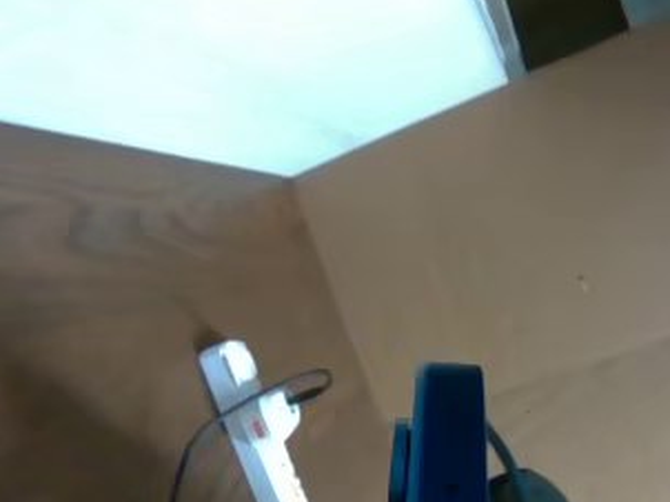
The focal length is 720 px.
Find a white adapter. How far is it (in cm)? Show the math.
Pixel: (262, 420)
Endpoints: (236, 454), (293, 429)
Apparent size = √((293 − 236)² + (454 − 429)²) = 62 px
True size ≈ 6.1 cm
Distance = focal length × true size ÷ apparent size = 720 × 6.1 ÷ 62 = 70.8 cm
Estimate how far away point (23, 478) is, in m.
0.45
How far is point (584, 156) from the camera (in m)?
0.98
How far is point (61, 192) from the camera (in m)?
0.58
